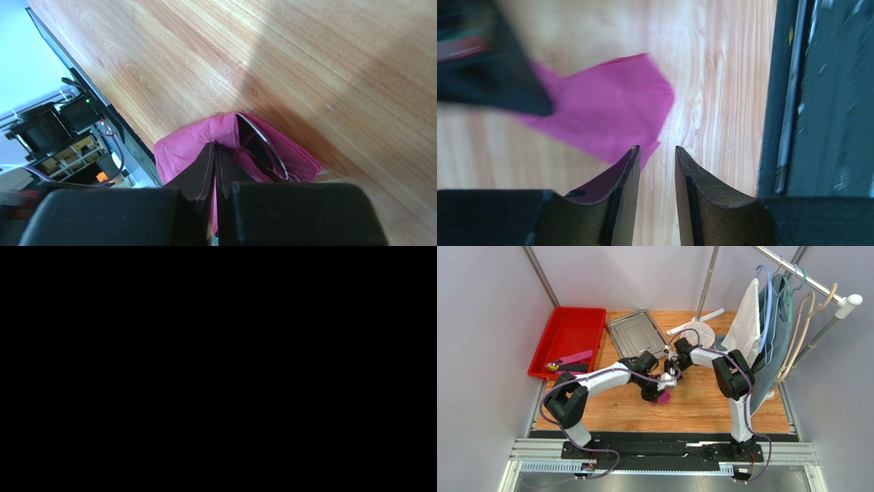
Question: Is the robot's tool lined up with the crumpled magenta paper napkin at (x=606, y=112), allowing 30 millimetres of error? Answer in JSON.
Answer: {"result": false}

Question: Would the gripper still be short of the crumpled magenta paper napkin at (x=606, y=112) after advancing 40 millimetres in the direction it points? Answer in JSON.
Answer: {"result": true}

